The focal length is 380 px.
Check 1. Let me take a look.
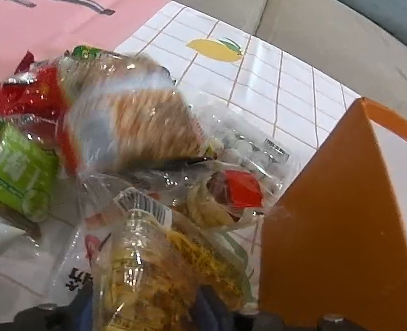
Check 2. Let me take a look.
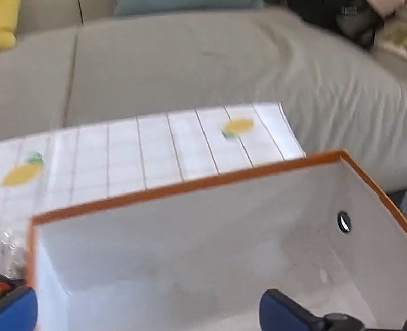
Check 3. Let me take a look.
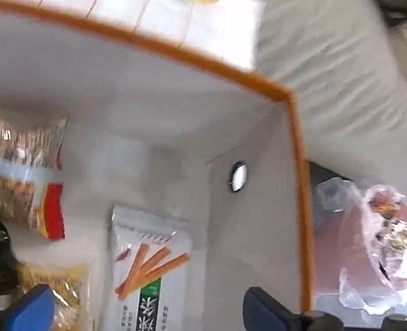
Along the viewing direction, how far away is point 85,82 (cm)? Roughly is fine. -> 24 centimeters.
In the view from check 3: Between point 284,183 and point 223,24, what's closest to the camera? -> Point 284,183.
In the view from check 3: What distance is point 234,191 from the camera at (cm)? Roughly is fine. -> 28 centimeters.
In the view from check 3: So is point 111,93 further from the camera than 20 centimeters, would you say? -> Yes.
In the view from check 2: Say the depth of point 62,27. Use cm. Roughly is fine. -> 116 centimeters.
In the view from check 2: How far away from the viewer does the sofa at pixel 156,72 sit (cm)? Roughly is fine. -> 76 centimeters.
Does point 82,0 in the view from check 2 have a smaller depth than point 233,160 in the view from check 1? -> No.
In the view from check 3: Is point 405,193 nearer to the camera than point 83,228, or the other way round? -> Point 83,228.
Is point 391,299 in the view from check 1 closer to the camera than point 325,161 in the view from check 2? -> Yes.
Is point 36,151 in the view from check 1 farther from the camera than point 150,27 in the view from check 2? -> No.
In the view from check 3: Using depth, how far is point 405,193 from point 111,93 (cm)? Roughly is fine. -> 80 centimeters.
